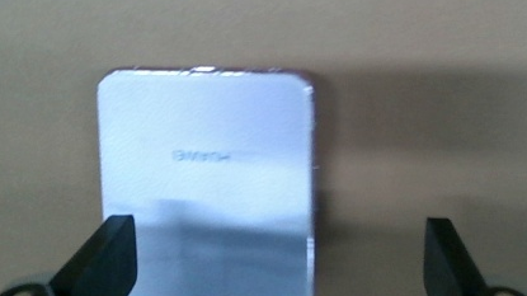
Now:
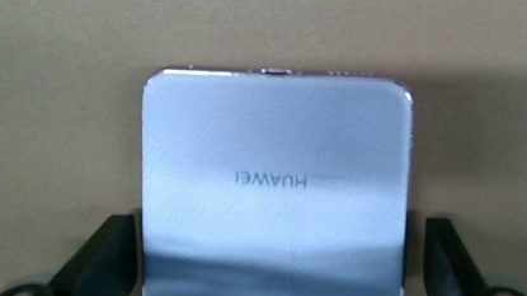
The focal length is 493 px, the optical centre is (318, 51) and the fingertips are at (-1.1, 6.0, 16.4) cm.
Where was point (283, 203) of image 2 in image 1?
[211, 175]
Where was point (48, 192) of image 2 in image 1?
[29, 173]
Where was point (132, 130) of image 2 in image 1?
[95, 120]
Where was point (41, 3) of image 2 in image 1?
[16, 19]
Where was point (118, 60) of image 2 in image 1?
[81, 64]
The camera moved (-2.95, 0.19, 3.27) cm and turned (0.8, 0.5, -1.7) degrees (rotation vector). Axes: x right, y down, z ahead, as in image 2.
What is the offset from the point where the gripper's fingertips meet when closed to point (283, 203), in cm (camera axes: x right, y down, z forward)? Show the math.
In image 1: (211, 175)
Lens distortion: small
Without the rotation = (211, 175) rotated by (-0.8, -0.5, 1.7) degrees = (202, 179)
Parallax in x = 202 - 283 = -81 px
Pixels from centre = 202 - 318 = -116 px
Depth = (focal length × move right - pixels from centre × move ahead) / parallax = (493 × (-2.95) - (-116) × 3.27) / (-81) = (-1454.35 - (-379.32)) / (-81) = -1075.03 / (-81) = 13.3 cm
Right of the camera = (x - centre x) × depth / focal length = (283 - 318) × 13.3 / 493 = -0.9 cm
Down from the camera = (y - centre y) × depth / focal length = (203 - 51) × 13.3 / 493 = 4.1 cm
Offset = (right, down, depth) - fingertips = (-0.9, 4.1, 13.3) - (-1.1, 6.0, 16.4) = (0.2, -1.9, -3.1) cm
Would closing now pinch that exact spot? no
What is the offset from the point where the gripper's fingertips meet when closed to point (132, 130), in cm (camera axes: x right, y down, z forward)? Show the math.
In image 1: (95, 120)
Lens distortion: small
Without the rotation = (95, 120) rotated by (-0.8, -0.5, 1.7) degrees = (87, 121)
Parallax in x = 87 - 132 = -45 px
Pixels from centre = 87 - 318 = -231 px
Depth = (focal length × move right - pixels from centre × move ahead) / parallax = (493 × (-2.95) - (-231) × 3.27) / (-45) = (-1454.35 - (-755.37)) / (-45) = -698.98 / (-45) = 15.5 cm
Right of the camera = (x - centre x) × depth / focal length = (132 - 318) × 15.5 / 493 = -5.8 cm
Down from the camera = (y - centre y) × depth / focal length = (130 - 51) × 15.5 / 493 = 2.5 cm
Offset = (right, down, depth) - fingertips = (-5.8, 2.5, 15.5) - (-1.1, 6.0, 16.4) = (-4.7, -3.5, -0.9) cm
Would closing now pinch that exact spot? no
